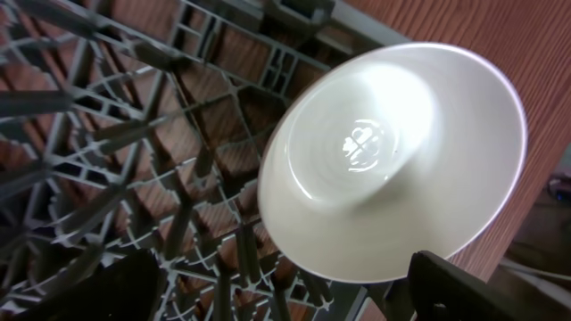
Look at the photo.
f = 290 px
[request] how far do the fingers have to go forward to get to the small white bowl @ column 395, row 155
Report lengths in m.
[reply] 0.090 meters.
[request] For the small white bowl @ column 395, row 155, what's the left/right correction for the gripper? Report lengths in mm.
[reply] Right by 68 millimeters.
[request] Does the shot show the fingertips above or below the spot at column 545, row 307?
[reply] Above.
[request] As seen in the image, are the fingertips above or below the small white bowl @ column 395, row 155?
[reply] Below.
